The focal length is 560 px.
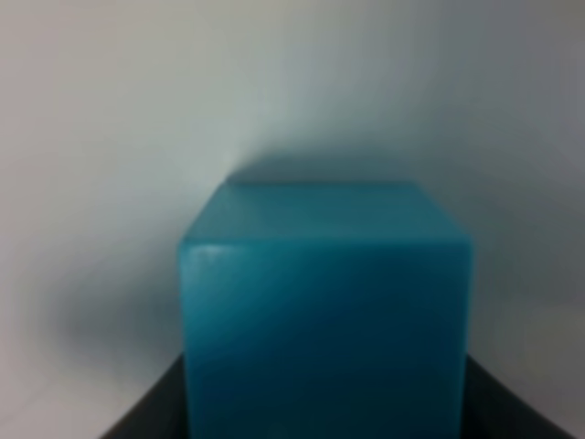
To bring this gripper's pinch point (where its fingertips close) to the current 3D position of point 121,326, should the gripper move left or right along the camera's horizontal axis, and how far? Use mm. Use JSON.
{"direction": "left", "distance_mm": 42}

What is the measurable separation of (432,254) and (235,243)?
3.1cm

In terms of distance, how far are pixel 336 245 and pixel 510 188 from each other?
0.147 feet

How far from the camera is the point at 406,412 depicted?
96mm

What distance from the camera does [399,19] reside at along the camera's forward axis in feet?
0.348

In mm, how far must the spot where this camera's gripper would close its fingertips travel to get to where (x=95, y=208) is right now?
56

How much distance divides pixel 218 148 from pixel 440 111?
45 millimetres

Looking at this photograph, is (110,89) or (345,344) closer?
(345,344)

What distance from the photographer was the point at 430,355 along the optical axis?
0.094m

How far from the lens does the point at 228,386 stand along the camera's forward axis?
0.094m

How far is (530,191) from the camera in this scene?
11.2cm

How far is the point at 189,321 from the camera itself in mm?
90

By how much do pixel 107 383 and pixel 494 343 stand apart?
0.237ft

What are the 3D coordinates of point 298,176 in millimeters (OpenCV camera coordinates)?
(1, -9, 117)

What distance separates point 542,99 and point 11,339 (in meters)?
0.126

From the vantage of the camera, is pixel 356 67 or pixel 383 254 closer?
pixel 383 254

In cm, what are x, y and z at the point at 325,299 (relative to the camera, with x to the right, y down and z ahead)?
(0.5, 1.3, 9.0)

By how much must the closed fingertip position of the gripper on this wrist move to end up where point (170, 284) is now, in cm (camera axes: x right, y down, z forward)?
(-3.0, -1.5, 0.5)

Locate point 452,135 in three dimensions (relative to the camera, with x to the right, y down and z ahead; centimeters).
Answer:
(3.1, -1.7, 11.1)

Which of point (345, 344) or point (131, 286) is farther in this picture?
point (131, 286)

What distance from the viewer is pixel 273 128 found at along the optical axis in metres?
0.114

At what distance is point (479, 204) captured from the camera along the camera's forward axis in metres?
0.114

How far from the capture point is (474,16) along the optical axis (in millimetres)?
105

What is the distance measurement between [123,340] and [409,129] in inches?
3.12
